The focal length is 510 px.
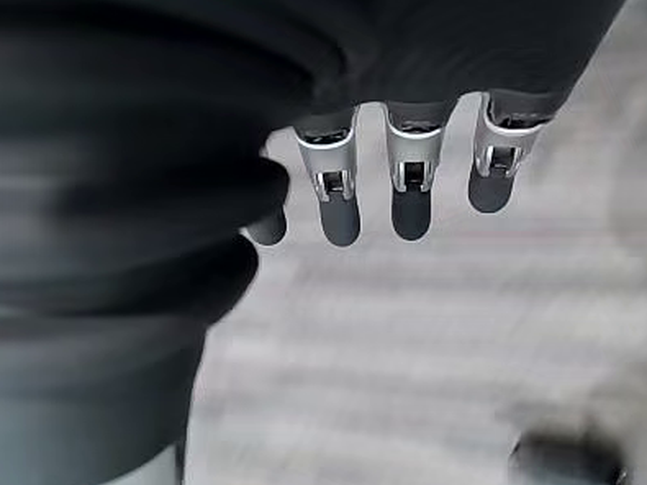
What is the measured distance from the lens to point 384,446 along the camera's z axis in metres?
0.702

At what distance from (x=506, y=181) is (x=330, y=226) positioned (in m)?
0.076

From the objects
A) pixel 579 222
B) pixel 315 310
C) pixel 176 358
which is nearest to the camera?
pixel 176 358

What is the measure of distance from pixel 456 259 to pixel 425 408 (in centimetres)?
20.4

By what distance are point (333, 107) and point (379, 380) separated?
0.664 m

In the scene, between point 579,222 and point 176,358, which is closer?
point 176,358

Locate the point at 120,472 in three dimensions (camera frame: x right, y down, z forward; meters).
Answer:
(-0.036, 0.041, 0.094)

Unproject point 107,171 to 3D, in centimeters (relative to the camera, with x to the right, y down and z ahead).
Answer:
(-1.9, -0.6, 4.9)

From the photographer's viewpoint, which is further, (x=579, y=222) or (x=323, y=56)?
(x=579, y=222)

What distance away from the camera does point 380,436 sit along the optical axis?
70.4cm

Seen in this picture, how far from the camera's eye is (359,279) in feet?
2.384

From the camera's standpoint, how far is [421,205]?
0.661 ft

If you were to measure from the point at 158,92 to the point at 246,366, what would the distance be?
0.797m

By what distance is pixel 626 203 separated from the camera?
0.566 meters

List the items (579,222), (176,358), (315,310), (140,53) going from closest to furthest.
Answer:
(140,53) < (176,358) < (579,222) < (315,310)

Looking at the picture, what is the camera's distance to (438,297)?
671 mm

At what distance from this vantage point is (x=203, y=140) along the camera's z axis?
2.16 inches

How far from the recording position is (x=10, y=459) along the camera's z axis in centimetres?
6.5

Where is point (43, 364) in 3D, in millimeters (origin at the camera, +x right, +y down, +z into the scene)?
(-29, 13, 57)

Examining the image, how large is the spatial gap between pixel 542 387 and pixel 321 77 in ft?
2.067

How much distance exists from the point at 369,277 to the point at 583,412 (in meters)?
0.315

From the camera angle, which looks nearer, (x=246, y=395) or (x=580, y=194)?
(x=580, y=194)

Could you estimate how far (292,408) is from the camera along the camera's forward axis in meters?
0.770
